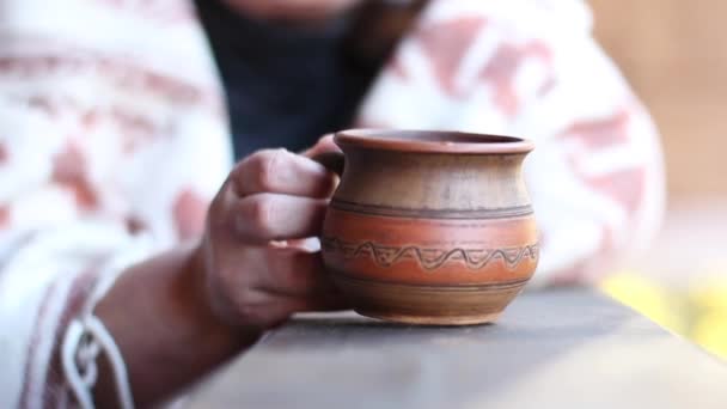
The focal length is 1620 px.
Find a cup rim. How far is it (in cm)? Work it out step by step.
Pixel: (432, 140)
Opposite edges: (334, 138), (532, 145)
Apparent span = √((532 − 334)² + (145 − 138)²) = 198 px
Actual span ≈ 8.6 cm
Depth = focal length × actual span / apparent span = 1620 × 8.6 / 198 = 70.4 cm
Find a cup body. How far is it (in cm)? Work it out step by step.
Pixel: (432, 225)
Opposite edges: (327, 215), (537, 237)
Apparent span = √((537 − 327)² + (237 − 215)²) = 211 px
Actual span ≈ 9.1 cm
Depth = focal length × actual span / apparent span = 1620 × 9.1 / 211 = 69.9 cm
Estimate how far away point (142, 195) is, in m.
1.110
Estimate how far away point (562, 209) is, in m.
1.074
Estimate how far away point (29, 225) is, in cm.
103.2
